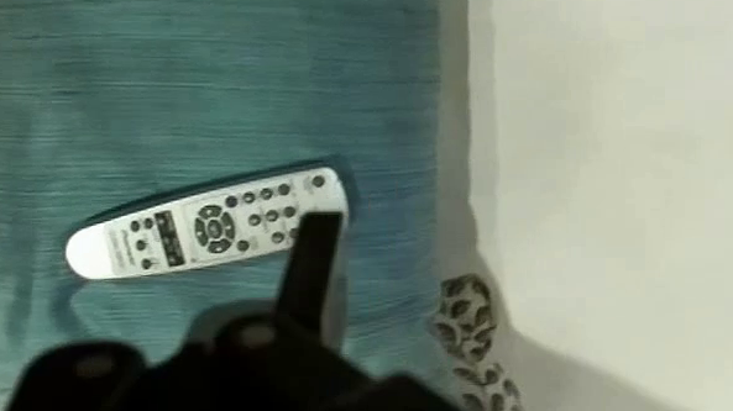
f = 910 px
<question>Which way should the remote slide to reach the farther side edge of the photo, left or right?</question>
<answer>right</answer>
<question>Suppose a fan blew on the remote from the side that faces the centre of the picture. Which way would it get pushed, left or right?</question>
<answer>left</answer>
